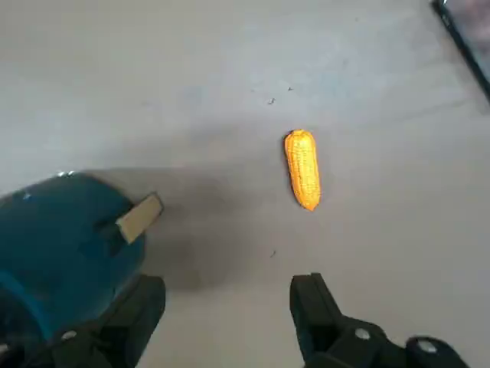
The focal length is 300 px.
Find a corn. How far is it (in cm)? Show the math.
Location: (300, 146)
Edge pixels: (298, 129), (307, 208)
Apparent size = √((307 − 298)² + (208 − 129)²) = 80 px
Physical size ≈ 12.9 cm
Depth = focal length × physical size / apparent size = 300 × 12.9 / 80 = 48.4 cm
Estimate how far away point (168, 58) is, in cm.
45.2
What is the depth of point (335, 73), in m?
0.460
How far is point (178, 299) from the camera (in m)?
0.560
